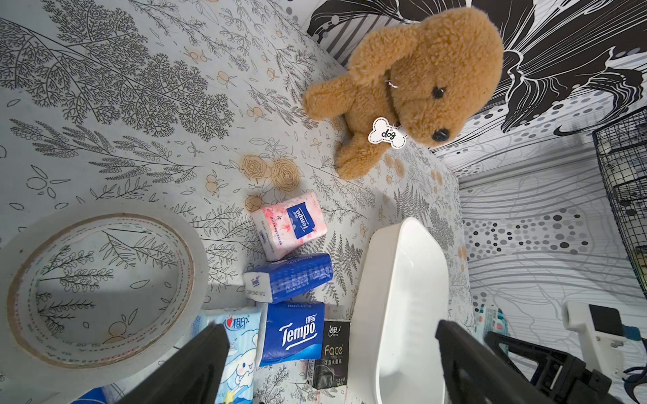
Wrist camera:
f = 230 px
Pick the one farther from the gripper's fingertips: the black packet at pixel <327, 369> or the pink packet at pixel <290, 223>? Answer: The black packet
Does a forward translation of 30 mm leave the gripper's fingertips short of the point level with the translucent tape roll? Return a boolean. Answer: True
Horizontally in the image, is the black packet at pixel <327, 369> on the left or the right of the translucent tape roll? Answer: Right
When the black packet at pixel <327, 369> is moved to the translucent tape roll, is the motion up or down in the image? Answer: Up
